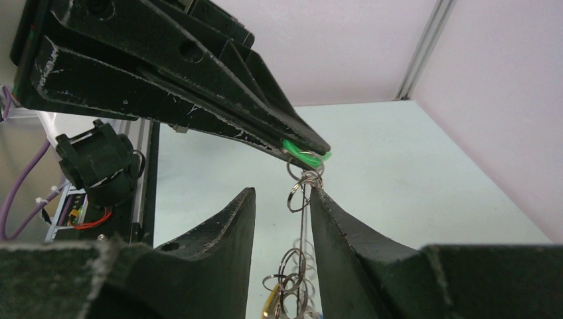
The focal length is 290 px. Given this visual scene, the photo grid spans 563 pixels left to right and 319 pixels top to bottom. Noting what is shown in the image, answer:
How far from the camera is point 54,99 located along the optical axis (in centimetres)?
10.5

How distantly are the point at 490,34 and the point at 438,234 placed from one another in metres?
0.452

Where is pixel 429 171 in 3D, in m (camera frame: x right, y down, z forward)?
(0.326, 0.025, 0.634)

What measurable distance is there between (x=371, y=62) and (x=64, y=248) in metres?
0.857

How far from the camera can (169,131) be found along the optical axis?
63.3 cm

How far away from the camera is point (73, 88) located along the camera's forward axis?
0.106 metres

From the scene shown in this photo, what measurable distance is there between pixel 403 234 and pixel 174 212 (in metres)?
0.404

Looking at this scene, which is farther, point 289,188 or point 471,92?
point 471,92

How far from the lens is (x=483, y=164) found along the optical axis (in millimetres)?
658

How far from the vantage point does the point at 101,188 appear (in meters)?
0.426

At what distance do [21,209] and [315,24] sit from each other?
2.242 feet

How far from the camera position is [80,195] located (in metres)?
0.491

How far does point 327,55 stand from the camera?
29.43 inches

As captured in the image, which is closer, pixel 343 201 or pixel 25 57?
pixel 25 57

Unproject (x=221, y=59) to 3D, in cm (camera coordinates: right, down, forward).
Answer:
(-3.4, -5.5, 15.5)

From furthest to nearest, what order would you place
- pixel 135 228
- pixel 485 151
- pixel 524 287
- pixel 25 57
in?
pixel 485 151, pixel 135 228, pixel 25 57, pixel 524 287

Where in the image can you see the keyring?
(302, 228)

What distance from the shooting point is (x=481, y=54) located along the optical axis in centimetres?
63.8
